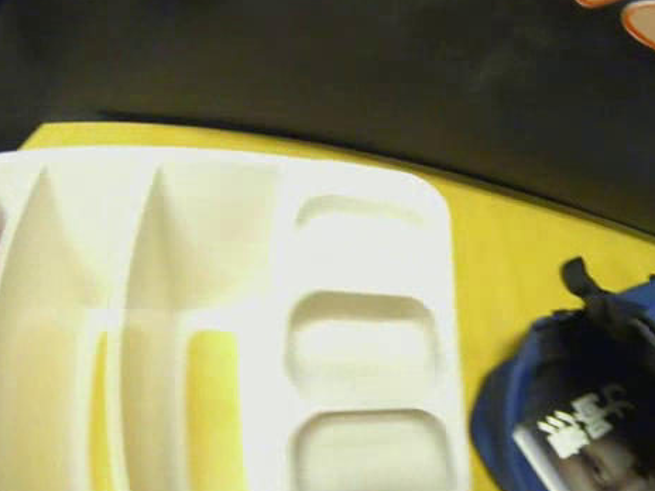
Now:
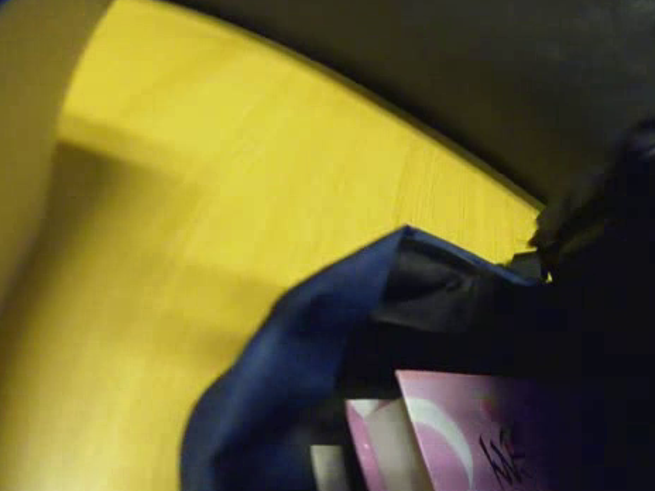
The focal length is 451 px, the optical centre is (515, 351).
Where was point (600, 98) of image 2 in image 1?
[596, 160]
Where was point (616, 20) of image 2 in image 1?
[591, 110]
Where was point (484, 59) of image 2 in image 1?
[512, 152]
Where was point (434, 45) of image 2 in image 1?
[475, 151]
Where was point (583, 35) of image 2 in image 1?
[573, 125]
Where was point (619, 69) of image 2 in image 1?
[603, 141]
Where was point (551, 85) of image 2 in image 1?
[561, 159]
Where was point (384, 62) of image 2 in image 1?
[443, 164]
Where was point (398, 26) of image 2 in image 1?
[447, 144]
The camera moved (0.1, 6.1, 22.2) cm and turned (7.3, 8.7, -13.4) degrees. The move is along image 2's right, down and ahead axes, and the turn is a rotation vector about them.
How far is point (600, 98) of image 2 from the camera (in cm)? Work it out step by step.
Same point in image 1: (596, 160)
Lens distortion: too large to triangulate
Depth ≈ 31.4 cm
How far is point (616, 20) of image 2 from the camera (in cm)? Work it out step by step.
Same point in image 1: (591, 110)
Lens distortion: too large to triangulate
Depth ≈ 24.6 cm
